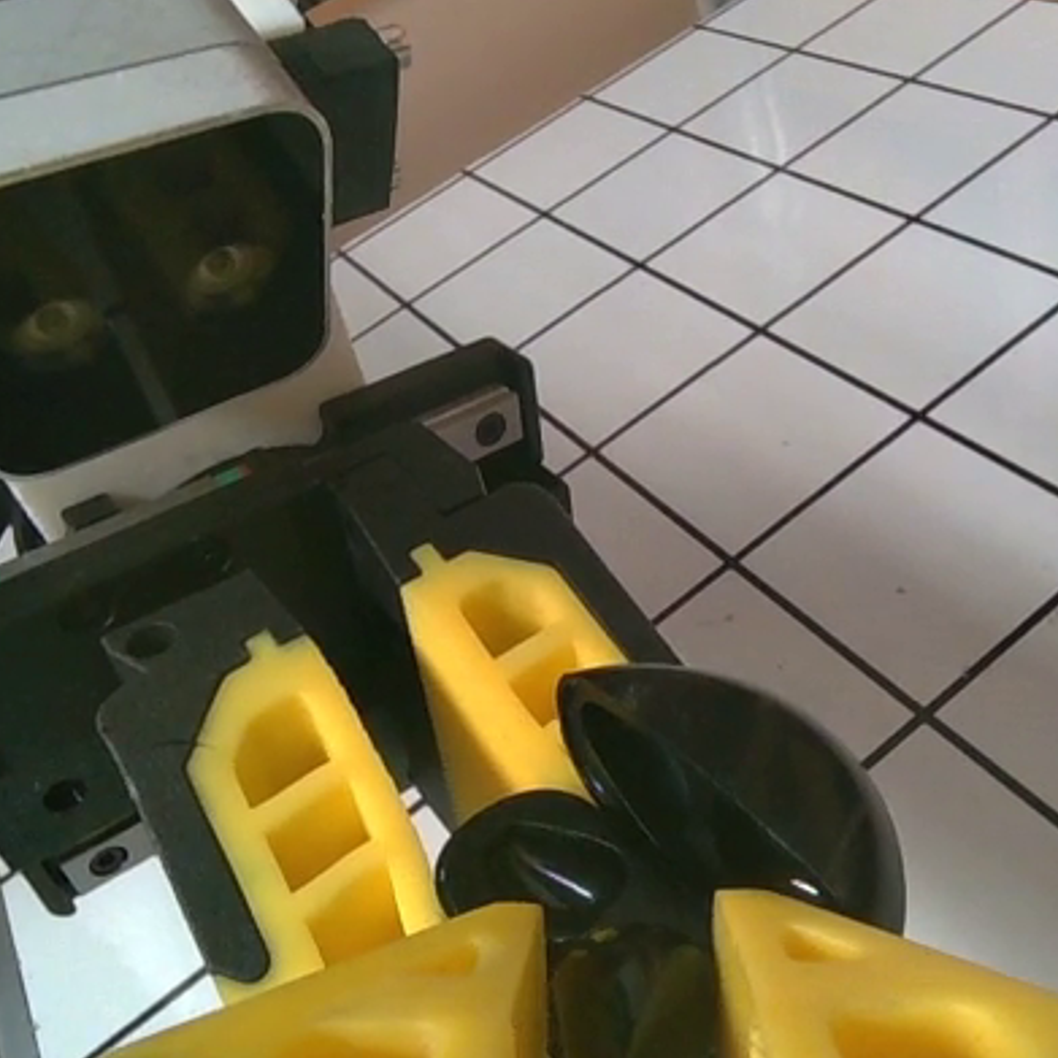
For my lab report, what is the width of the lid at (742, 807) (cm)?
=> Looks like 2.0 cm.
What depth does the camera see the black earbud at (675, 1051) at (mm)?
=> That's 84 mm.
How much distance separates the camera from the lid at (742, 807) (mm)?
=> That's 97 mm.
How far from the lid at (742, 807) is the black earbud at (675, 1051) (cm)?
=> They're about 2.2 cm apart.
